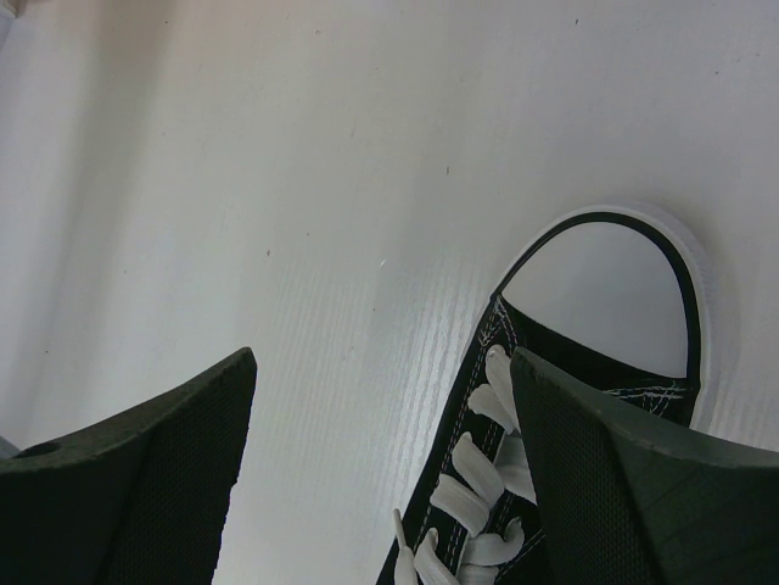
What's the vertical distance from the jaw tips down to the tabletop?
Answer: ~88mm
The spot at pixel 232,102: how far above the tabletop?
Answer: ~0mm
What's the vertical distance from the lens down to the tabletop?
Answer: ~220mm
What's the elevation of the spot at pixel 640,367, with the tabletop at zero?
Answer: ~39mm
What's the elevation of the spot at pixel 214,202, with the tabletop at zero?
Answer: ~0mm
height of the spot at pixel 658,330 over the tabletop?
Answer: ~38mm
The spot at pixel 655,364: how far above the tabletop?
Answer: ~38mm
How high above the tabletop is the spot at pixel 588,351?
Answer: ~43mm
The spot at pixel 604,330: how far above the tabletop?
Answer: ~42mm
